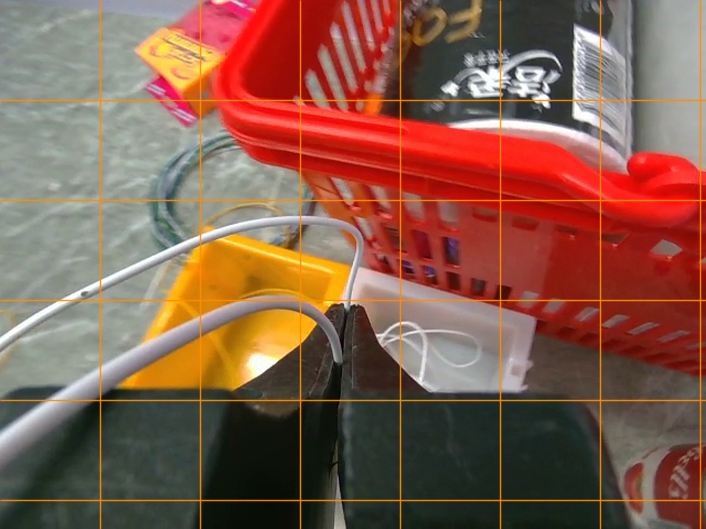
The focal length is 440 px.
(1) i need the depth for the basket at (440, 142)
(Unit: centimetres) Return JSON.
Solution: {"value_cm": 12}
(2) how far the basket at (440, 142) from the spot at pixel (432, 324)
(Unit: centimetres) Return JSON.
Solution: {"value_cm": 19}
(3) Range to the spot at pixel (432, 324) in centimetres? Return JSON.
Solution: {"value_cm": 30}
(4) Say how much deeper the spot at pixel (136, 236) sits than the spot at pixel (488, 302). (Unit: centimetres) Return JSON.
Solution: {"value_cm": 15}
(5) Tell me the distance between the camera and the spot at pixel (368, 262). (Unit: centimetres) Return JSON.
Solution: {"value_cm": 28}
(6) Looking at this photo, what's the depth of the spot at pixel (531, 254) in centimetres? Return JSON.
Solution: {"value_cm": 19}
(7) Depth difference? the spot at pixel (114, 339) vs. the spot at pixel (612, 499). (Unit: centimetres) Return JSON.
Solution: {"value_cm": 36}
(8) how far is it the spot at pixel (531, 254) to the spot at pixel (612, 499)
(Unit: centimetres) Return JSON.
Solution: {"value_cm": 17}
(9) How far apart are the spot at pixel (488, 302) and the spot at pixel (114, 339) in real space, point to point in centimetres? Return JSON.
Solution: {"value_cm": 32}
